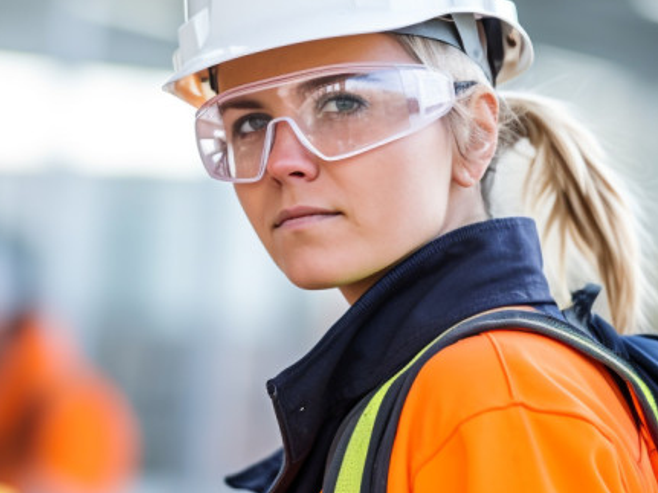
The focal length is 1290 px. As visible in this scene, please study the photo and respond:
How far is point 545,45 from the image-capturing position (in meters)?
6.97

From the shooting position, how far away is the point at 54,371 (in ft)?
17.1

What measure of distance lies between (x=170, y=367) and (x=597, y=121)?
6.11 metres

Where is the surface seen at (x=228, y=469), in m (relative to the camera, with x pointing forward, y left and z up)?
(7.14, 0.56, -1.24)

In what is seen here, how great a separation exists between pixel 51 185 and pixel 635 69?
353 cm

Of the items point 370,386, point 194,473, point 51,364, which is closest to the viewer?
point 370,386

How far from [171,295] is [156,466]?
1.07 metres

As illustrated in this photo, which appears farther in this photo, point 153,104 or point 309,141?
point 153,104

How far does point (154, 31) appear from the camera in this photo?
27.2ft

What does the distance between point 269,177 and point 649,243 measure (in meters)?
0.62

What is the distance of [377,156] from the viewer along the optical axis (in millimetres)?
1316

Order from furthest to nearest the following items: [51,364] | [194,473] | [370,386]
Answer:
[194,473] > [51,364] > [370,386]

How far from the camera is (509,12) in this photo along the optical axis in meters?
1.46

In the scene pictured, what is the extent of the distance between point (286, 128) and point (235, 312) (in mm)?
5759

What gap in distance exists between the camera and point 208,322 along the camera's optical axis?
717 centimetres

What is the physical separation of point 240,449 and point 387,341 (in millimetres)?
5881

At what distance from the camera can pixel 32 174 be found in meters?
8.07

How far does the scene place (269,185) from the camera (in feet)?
4.47

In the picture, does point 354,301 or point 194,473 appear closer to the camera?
point 354,301

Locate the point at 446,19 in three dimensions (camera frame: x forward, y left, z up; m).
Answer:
(1.42, -0.13, 0.25)

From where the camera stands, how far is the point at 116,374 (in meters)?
7.94

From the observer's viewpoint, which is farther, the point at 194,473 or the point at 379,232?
the point at 194,473

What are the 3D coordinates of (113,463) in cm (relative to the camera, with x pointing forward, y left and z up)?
(500, 84, -85)
